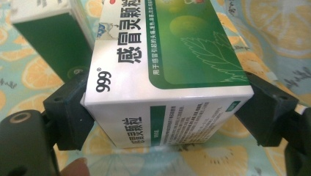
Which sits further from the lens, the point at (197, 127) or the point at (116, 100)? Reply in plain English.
The point at (197, 127) sits farther back.
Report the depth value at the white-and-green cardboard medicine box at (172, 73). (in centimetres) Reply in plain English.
Roughly 7.2 cm.
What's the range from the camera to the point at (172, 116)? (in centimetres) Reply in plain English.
Looks like 7.9 cm.
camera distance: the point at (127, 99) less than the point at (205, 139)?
yep
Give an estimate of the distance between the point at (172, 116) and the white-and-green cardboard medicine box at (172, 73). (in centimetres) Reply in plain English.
About 2.2 cm.
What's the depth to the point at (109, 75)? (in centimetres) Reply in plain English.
7.3 cm or so.
